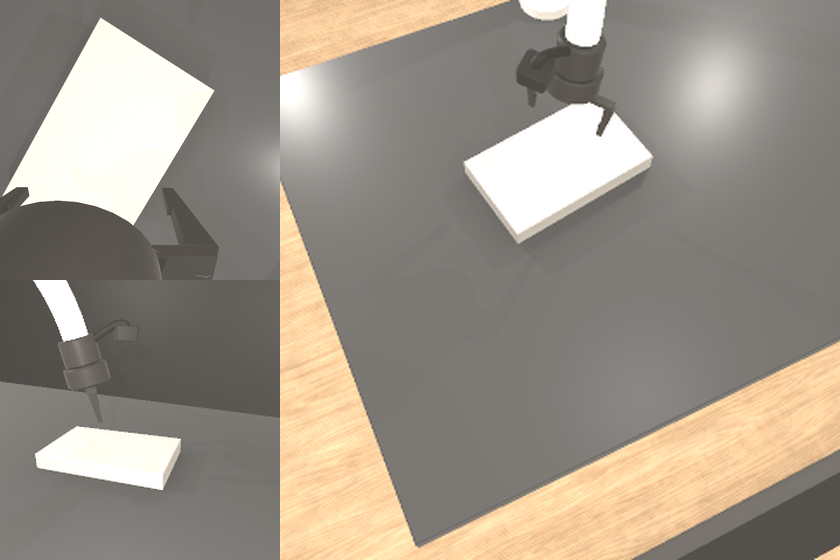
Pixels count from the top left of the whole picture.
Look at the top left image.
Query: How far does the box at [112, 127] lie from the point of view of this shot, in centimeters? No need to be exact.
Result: It's roughly 18 centimeters from the lens.
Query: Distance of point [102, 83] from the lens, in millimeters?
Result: Approximately 175 millimeters.
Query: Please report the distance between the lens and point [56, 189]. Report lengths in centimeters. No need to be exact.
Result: I'd say 18 centimeters.
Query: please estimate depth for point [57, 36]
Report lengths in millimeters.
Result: 193 millimeters or so.
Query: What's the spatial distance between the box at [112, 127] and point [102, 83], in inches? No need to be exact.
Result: 2 inches or so.
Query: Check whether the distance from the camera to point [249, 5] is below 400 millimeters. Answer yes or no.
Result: yes
